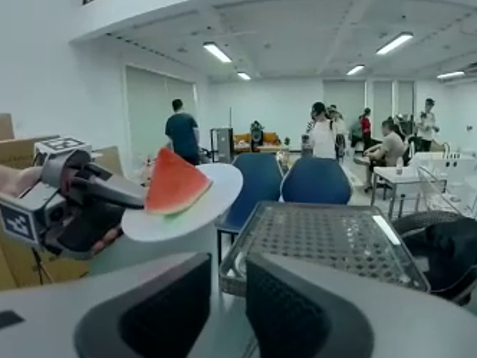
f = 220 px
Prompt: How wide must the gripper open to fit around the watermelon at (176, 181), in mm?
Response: It measures about 56 mm.

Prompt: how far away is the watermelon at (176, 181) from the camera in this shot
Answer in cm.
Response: I'd estimate 23.4 cm.

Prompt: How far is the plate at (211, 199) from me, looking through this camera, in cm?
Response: 23.0 cm, roughly.

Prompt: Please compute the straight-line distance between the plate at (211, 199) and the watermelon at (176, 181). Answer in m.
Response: 0.044 m

